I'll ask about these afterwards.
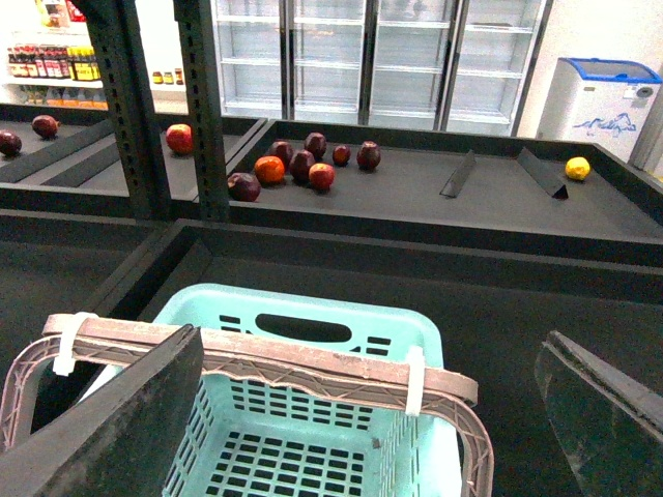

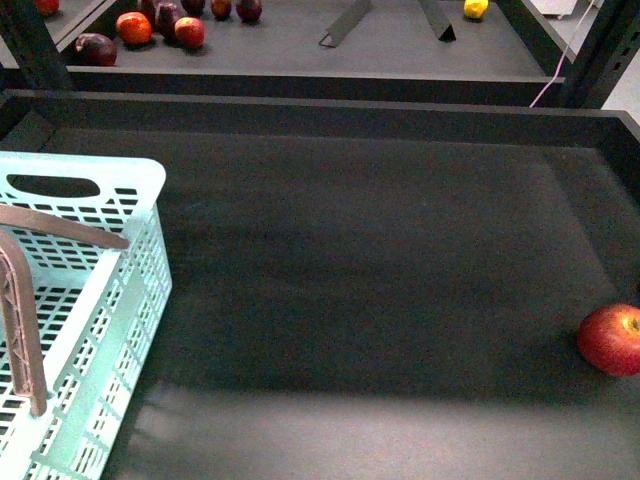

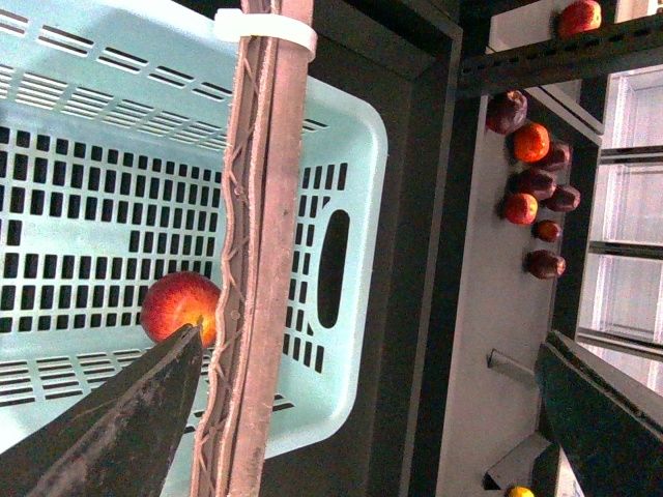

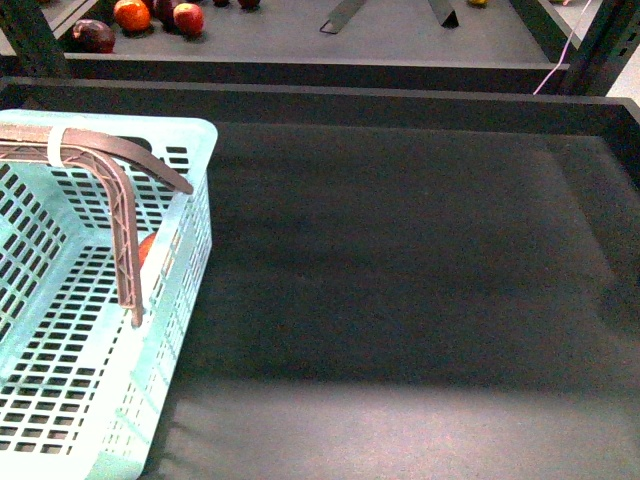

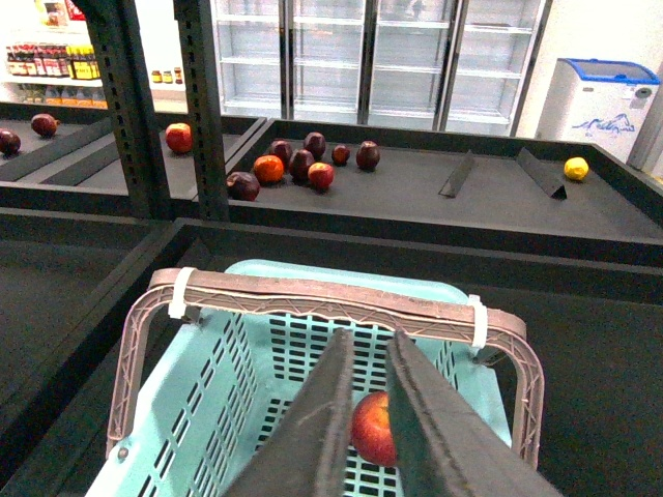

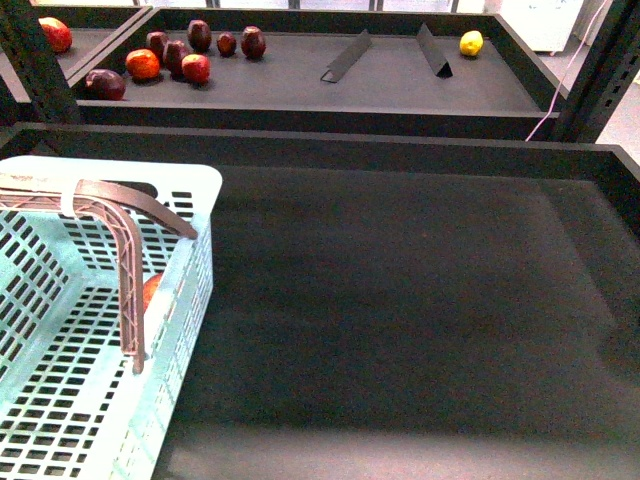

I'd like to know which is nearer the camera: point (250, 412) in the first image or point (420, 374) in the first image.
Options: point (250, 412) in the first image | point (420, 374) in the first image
point (420, 374) in the first image

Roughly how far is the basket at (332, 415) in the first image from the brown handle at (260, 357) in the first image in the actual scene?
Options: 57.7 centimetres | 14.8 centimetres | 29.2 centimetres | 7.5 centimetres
29.2 centimetres

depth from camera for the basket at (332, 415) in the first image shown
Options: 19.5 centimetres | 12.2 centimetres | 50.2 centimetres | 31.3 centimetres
50.2 centimetres

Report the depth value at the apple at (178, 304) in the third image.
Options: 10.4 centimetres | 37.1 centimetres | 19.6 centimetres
37.1 centimetres

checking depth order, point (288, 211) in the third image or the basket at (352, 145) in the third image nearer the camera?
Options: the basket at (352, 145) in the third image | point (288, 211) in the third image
point (288, 211) in the third image

